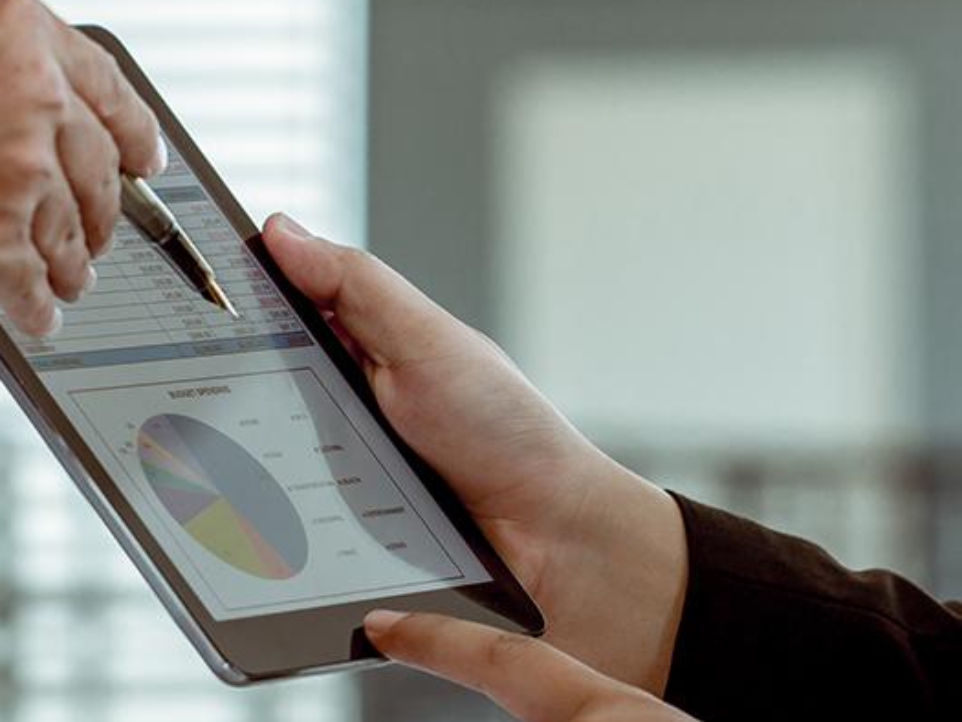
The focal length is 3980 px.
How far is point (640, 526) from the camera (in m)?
1.294
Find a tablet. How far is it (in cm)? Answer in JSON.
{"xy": [239, 448], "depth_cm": 116.9}
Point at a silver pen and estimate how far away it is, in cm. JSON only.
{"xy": [138, 202], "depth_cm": 118.7}
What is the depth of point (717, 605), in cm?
125.6
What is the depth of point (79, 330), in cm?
117.3
